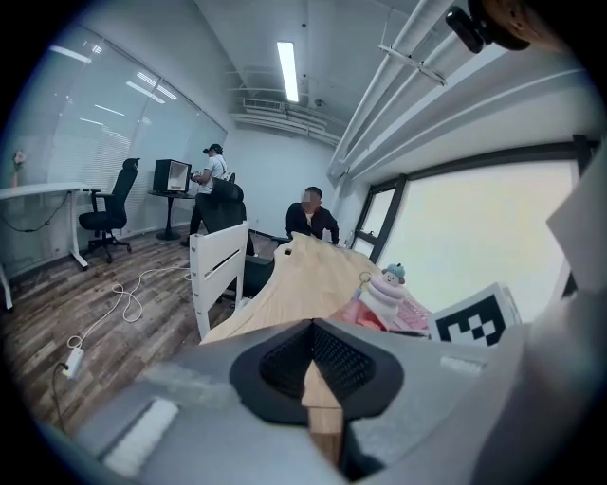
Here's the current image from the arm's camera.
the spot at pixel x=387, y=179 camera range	170.3 centimeters
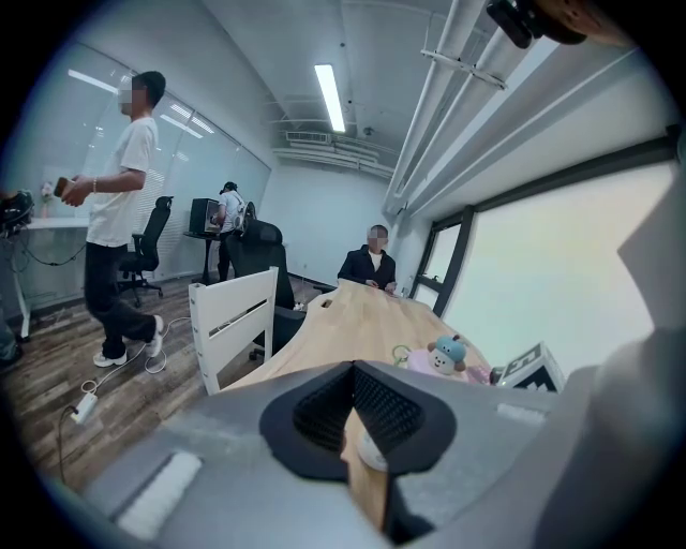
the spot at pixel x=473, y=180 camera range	89.7 centimeters
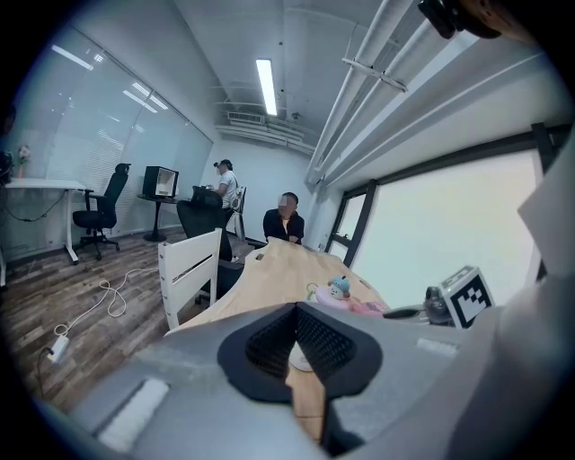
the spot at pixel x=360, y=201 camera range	181.0 centimeters
